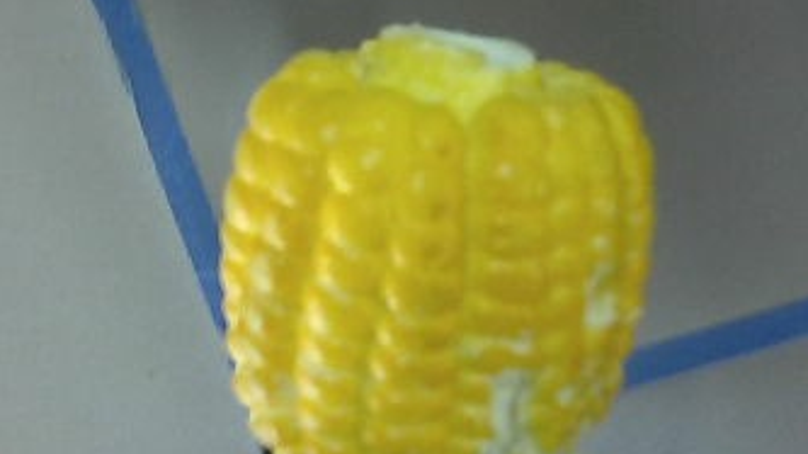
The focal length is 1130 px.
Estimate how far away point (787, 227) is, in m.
0.235
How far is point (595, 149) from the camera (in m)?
0.134
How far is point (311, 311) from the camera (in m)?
0.135
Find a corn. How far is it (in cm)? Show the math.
Pixel: (440, 207)
Edge pixels: (228, 334), (623, 352)
Apparent size = √((623 - 228)² + (352 - 334)²) = 395 px
True size ≈ 4.9 cm
Distance = focal length · true size / apparent size = 1130 · 4.9 / 395 = 14.0 cm
